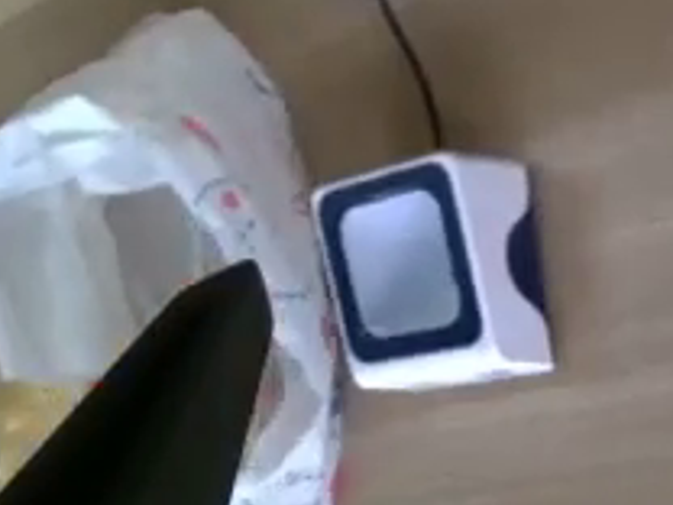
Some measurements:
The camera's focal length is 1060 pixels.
The spot at x=27, y=419 sits 59.4 cm from the camera.
Measured from the camera, the spot at x=143, y=260 is 74.2 cm away.
The camera is separated from the spot at x=150, y=399 by 10.1 cm.
The spot at x=509, y=43 and the spot at x=143, y=260 are 29.8 cm apart.
The spot at x=626, y=386 and the spot at x=150, y=399 sit about 44.3 cm from each other.
